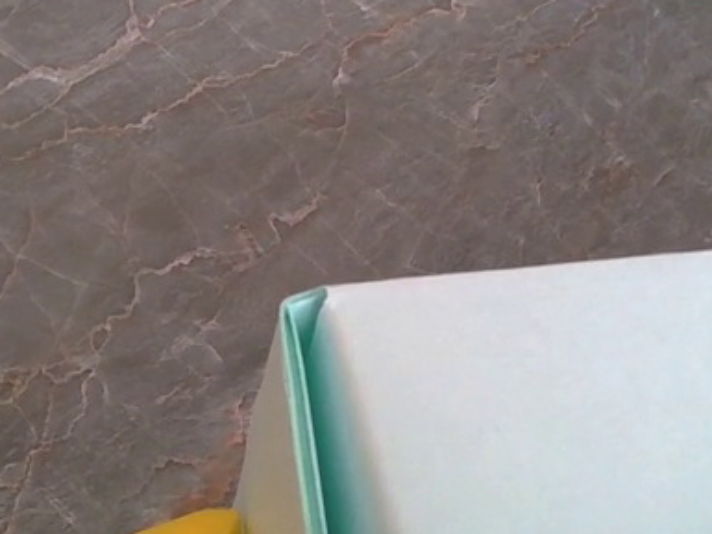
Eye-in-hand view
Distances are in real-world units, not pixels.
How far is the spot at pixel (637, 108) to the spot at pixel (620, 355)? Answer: 7.1 inches
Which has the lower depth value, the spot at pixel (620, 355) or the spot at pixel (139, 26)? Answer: The spot at pixel (620, 355)
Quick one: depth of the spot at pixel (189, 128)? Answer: 6.9 inches
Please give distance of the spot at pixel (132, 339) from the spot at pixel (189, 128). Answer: 2.2 inches
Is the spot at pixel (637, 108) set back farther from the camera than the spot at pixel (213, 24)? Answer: Yes
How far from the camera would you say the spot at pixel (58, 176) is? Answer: 6.4 inches
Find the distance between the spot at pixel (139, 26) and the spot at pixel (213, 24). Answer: 0.8 inches
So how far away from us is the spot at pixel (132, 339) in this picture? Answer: 6.0 inches
